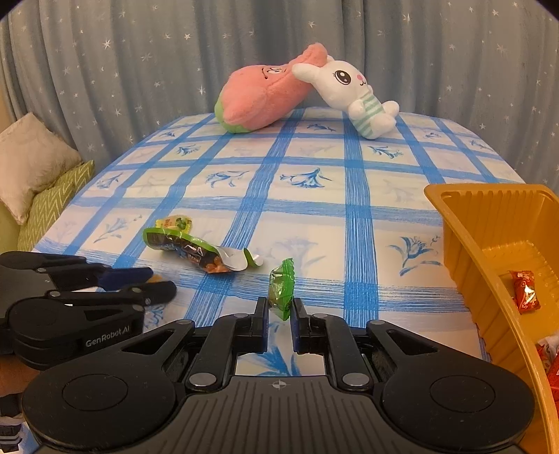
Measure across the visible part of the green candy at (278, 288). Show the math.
Actual span ≈ 1.4 cm
Edge pixels: (268, 288), (294, 289)
Apparent span = √((294 − 268)² + (289 − 288)²) = 26 px
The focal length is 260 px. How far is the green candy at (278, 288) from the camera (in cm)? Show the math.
Distance from the camera = focal length × actual span ÷ apparent span = 260 × 1.4 ÷ 26 = 14.0 cm
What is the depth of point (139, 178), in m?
0.388
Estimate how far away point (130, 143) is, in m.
0.789
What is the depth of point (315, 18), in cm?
43.3
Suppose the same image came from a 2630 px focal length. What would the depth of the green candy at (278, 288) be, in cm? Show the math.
Distance from the camera = focal length × actual span ÷ apparent span = 2630 × 1.4 ÷ 26 = 141.6 cm
